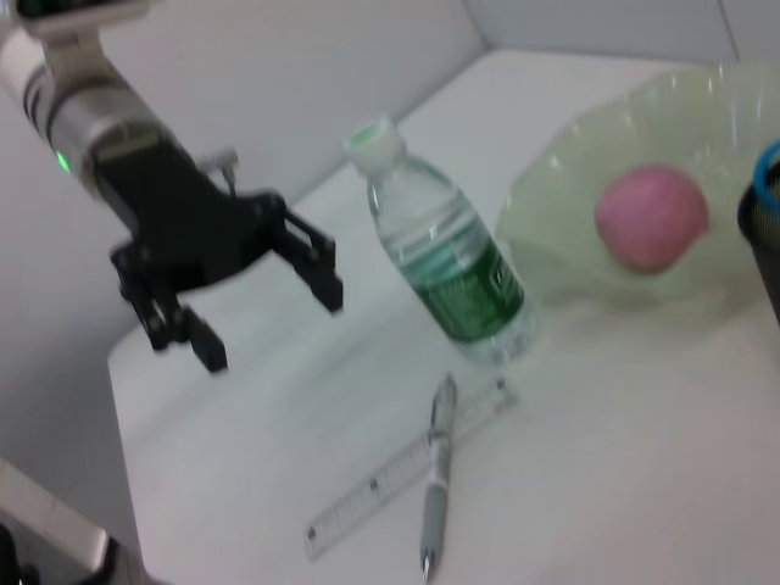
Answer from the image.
open gripper how much for the bottle? Tell me briefly. Answer: Measured across, the bottle comes to 58mm.
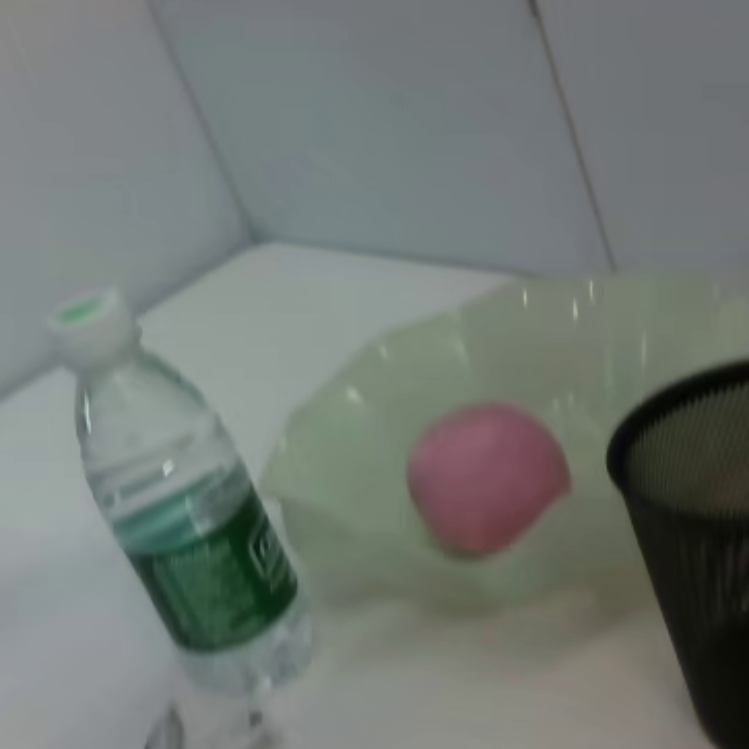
open gripper how much for the white cap? Tell me briefly. Answer: Measured across, the white cap comes to 30mm.
